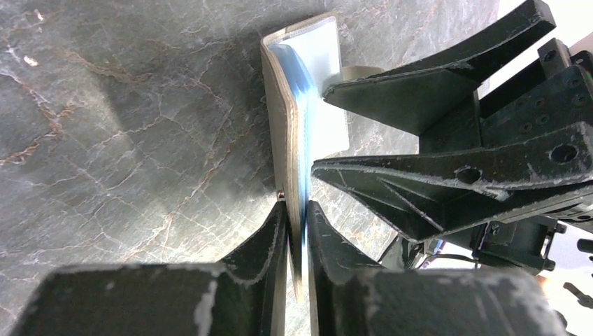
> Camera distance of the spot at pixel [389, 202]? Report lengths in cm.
17.9
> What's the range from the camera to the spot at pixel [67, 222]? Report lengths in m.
0.124
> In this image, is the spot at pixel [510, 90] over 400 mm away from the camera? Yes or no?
no
